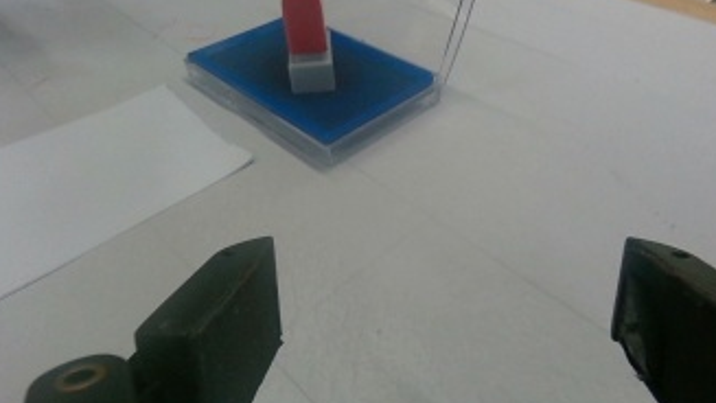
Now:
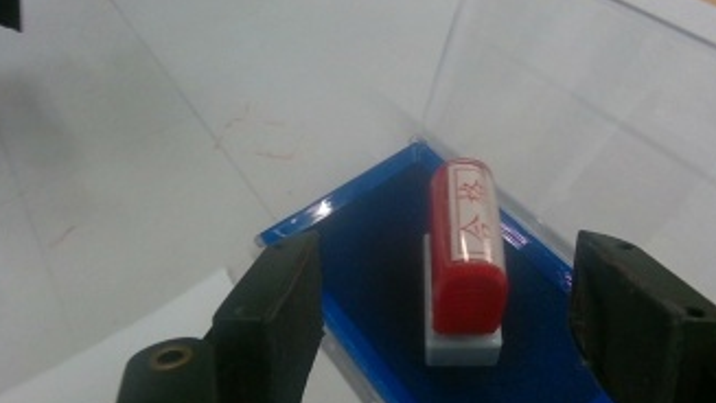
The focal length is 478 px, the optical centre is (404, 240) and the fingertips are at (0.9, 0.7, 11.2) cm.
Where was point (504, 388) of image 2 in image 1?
[339, 97]
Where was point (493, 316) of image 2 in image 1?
[320, 31]
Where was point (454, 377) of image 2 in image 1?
[310, 98]
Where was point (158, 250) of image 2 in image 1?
[114, 82]
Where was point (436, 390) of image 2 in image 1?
[299, 103]
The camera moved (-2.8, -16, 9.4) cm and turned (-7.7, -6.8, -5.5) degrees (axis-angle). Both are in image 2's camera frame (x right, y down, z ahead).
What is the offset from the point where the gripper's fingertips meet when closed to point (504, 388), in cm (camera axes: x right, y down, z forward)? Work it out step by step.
In image 1: (339, 97)
Lens distortion: small
With the camera's turn undone = (339, 97) rotated by (7.7, 6.8, 5.5) degrees = (412, 22)
Disparity in y = 22 - 388 = -366 px
Pixels from centre = 22 - 240 = -218 px
Depth = (focal length · move down - pixels from centre · move ahead) / disparity = (478 · (-16) - (-218) · 9.4) / (-366) = (-7648 - (-2049.2)) / (-366) = -5598.8 / (-366) = 15.3 cm
Right of the camera = (x - centre x) · depth / focal length = (504 - 404) · 15.3 / 478 = 3.2 cm
Down from the camera = (y - centre y) · depth / focal length = (388 - 240) · 15.3 / 478 = 4.7 cm
From the fingertips = (right, down, depth) - fingertips = (3.2, 4.7, 15.3) - (0.9, 0.7, 11.2) = (2.3, 4.0, 4.1) cm
If I closed now, would that point be between the fingertips? no
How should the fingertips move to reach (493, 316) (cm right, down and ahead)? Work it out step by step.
In image 1: (320, 31)
Lens distortion: small
With the camera's turn undone = (320, 31) rotated by (7.7, 6.8, 5.5) degrees = (398, -53)
Disparity in y = -53 - 316 = -369 px
Pixels from centre = -53 - 240 = -293 px
Depth = (focal length · move down - pixels from centre · move ahead) / disparity = (478 · (-16) - (-293) · 9.4) / (-369) = (-7648 - (-2754.2)) / (-369) = -4893.8 / (-369) = 13.3 cm
Right of the camera = (x - centre x) · depth / focal length = (493 - 404) · 13.3 / 478 = 2.5 cm
Down from the camera = (y - centre y) · depth / focal length = (316 - 240) · 13.3 / 478 = 2.1 cm
From the fingertips = (right, down, depth) - fingertips = (2.5, 2.1, 13.3) - (0.9, 0.7, 11.2) = (1.6, 1.4, 2.1) cm
If I closed now, would that point be between the fingertips? no
